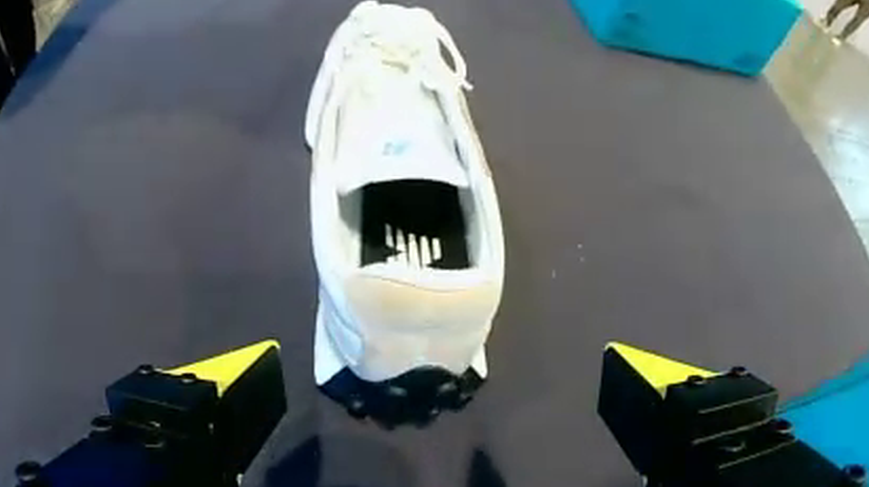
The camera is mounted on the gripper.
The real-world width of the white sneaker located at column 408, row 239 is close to 8 centimetres.
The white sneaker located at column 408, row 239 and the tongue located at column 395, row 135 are 6 centimetres apart.
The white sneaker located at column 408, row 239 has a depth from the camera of 24 centimetres.
